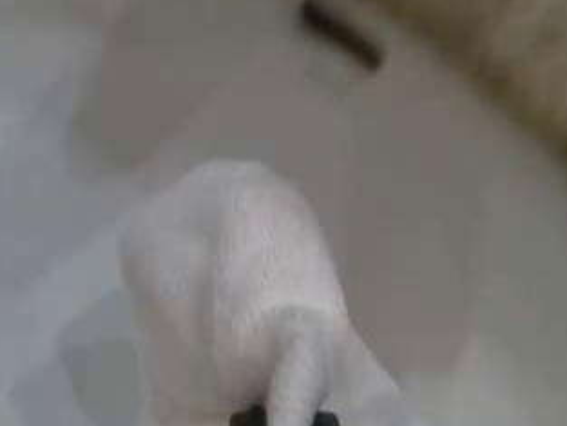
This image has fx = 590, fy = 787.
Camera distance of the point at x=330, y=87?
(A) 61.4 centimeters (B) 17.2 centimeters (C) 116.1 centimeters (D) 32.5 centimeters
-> (D)
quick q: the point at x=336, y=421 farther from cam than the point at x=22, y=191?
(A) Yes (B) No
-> (B)
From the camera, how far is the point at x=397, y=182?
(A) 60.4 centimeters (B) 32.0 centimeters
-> (B)
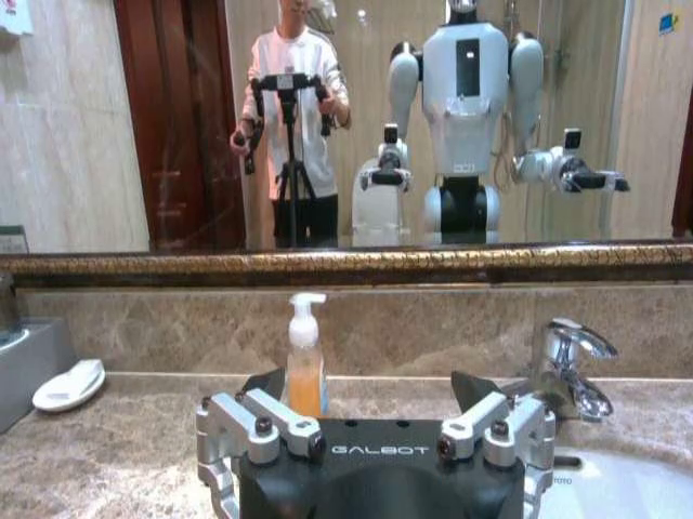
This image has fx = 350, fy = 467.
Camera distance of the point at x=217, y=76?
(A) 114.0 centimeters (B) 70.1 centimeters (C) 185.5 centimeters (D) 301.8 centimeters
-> (C)
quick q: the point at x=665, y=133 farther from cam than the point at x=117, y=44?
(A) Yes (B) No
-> (A)
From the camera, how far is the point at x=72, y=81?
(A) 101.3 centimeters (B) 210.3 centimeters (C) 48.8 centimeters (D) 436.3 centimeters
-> (A)
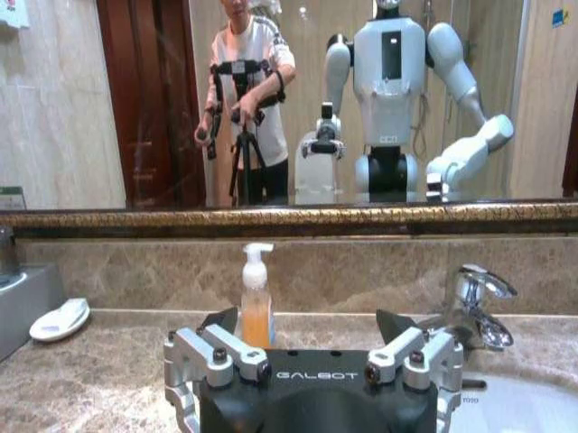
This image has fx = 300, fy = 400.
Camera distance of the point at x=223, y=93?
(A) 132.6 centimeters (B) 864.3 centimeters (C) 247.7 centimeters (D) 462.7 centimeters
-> (A)
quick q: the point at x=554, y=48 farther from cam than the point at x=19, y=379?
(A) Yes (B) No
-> (A)
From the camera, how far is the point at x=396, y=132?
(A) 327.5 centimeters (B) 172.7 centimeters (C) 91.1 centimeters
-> (C)
